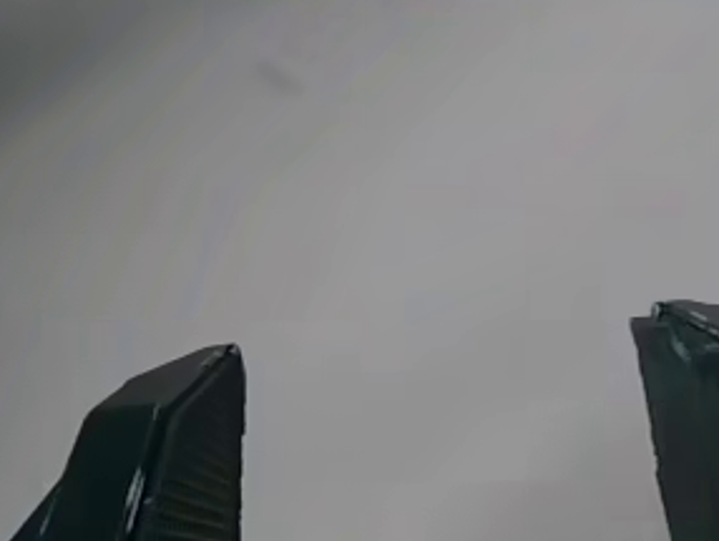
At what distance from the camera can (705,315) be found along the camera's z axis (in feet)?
0.281

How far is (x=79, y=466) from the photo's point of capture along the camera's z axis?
0.072 m

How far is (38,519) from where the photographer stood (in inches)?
2.71

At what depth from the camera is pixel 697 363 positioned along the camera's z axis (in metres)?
0.081

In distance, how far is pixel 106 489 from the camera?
7.0cm

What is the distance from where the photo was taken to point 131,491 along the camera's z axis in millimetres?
70
